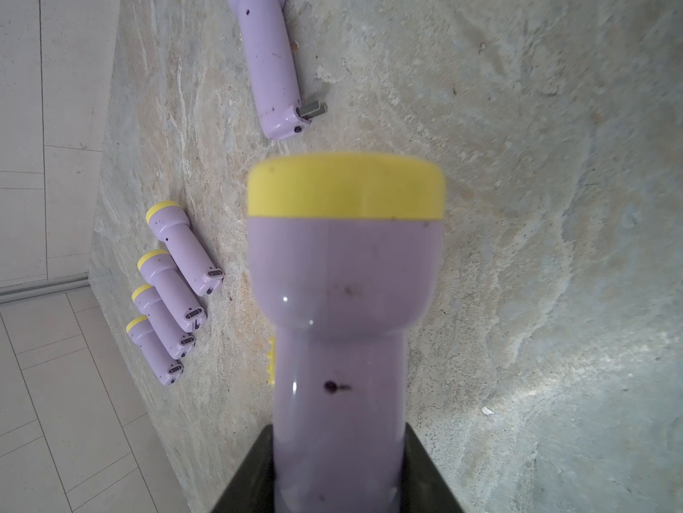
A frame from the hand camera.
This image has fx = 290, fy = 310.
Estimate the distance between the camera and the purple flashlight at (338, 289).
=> 2.4 in
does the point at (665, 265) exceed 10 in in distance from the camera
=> Nope
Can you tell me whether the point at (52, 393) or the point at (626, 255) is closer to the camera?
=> The point at (626, 255)
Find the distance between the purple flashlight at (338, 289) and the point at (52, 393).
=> 37.0 in
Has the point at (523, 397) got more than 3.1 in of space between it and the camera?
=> Yep
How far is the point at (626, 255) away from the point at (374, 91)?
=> 7.0 in
